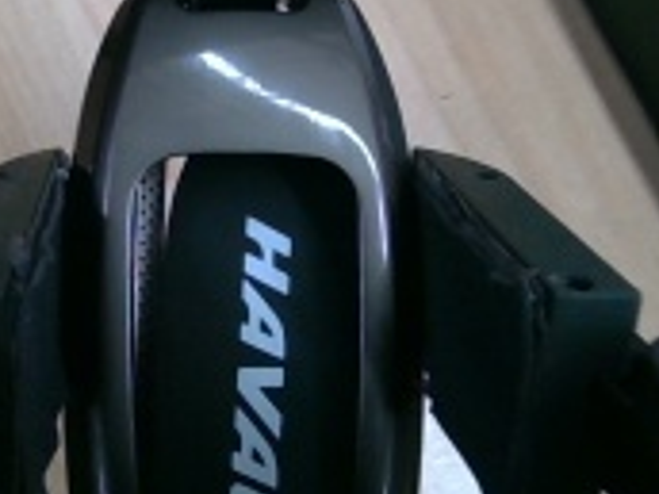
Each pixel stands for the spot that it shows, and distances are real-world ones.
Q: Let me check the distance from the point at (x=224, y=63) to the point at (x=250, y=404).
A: About 3.8 cm.
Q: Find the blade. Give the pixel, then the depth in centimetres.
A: No blade in view.
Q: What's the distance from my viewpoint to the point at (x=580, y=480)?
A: About 8.2 cm.
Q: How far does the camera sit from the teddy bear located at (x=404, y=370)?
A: Not in view.
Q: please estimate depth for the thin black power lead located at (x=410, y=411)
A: Not in this picture.
